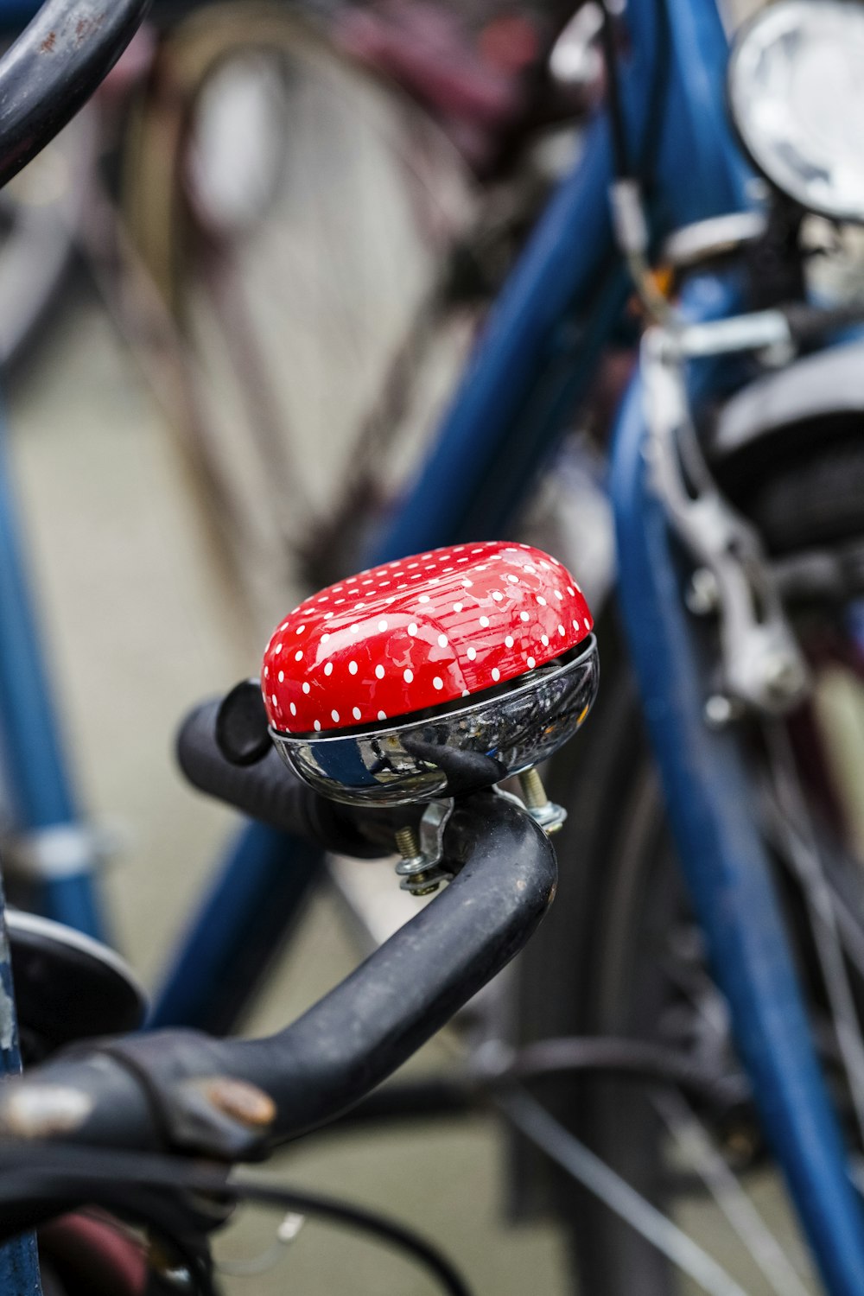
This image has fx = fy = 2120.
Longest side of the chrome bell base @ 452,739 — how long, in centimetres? 5.6 cm
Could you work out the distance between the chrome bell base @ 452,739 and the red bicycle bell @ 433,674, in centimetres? 1.3 cm
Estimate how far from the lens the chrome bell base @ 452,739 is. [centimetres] 39.1 cm
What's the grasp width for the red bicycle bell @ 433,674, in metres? 0.063 m
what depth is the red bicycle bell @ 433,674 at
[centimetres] 38.9 cm
